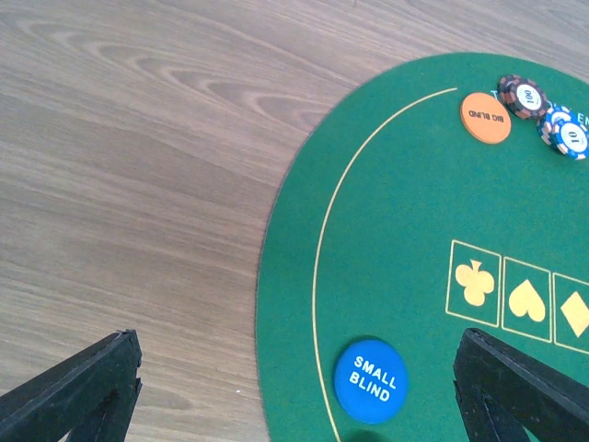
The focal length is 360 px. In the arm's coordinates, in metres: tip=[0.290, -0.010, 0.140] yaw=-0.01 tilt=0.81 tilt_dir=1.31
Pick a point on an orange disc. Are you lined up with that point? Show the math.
Orange disc: at (485, 117)
Going straight down, the gripper lands at: (242, 352)
Offset right in the image ≈ 0.203 m
Offset up in the image ≈ 0.189 m
Image right, in the arm's axes = (cos(yaw), sin(yaw)) = (cos(-0.01), sin(-0.01)) = (1.000, -0.010)
Image up, in the arm's axes = (-sin(yaw), cos(yaw)) = (0.010, 1.000)
Move = offset right × image right + offset up × image up = 0.203 × (1.000, -0.010) + 0.189 × (0.010, 1.000) = (0.205, 0.187) m
New position = tip + move = (0.290, -0.010) + (0.205, 0.187) = (0.495, 0.177) m
Distance to move = √(0.205² + 0.187²) = 0.277 m
Lined up (within 0.02 m)? 0.277 ≥ 0.02, so no
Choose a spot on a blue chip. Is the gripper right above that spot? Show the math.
Blue chip: at (371, 381)
Going straight down, the gripper lands at: (242, 352)
Offset right in the image ≈ 0.079 m
Offset up in the image ≈ -0.018 m
Image right, in the arm's axes = (cos(yaw), sin(yaw)) = (cos(-0.01), sin(-0.01)) = (1.000, -0.010)
Image up, in the arm's axes = (-sin(yaw), cos(yaw)) = (0.010, 1.000)
Move = offset right × image right + offset up × image up = 0.079 × (1.000, -0.010) + (-0.018) × (0.010, 1.000) = (0.079, -0.019) m
New position = tip + move = (0.290, -0.010) + (0.079, -0.019) = (0.369, -0.029) m
Distance to move = √(0.079² + (-0.019)²) = 0.081 m
Lined up (within 0.02 m)? 0.081 ≥ 0.02, so no
